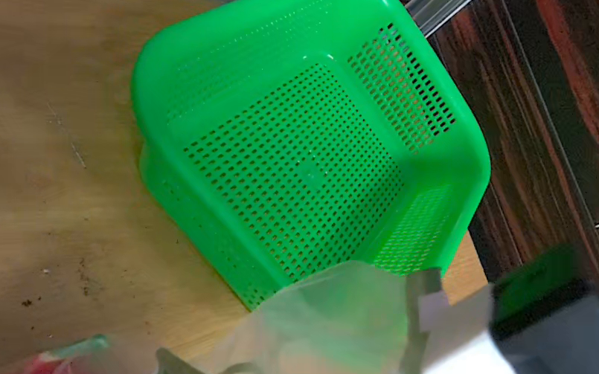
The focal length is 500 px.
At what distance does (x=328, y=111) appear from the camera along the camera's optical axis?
22.20 inches

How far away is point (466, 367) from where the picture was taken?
99 mm

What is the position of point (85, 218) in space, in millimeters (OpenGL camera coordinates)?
(-142, -24, -368)

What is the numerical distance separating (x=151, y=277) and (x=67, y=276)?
54 mm

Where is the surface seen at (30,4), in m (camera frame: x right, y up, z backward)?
(-0.188, 0.119, -0.415)

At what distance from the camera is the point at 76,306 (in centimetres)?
34.0

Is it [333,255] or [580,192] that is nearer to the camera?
[333,255]

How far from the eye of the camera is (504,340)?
0.096 meters

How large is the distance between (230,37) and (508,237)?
45.3 cm

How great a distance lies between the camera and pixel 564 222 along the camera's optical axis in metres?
0.598

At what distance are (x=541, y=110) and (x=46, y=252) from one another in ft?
1.828

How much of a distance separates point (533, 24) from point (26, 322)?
610 millimetres

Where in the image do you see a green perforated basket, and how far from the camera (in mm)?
(306, 127), 533 mm

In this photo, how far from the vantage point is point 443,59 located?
0.720 metres

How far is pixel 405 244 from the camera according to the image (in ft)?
1.618

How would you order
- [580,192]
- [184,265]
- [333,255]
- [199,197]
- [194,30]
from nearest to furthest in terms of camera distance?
[199,197] < [194,30] < [184,265] < [333,255] < [580,192]

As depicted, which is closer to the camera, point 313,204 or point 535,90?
point 313,204

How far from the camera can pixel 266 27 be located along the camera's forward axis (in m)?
0.442
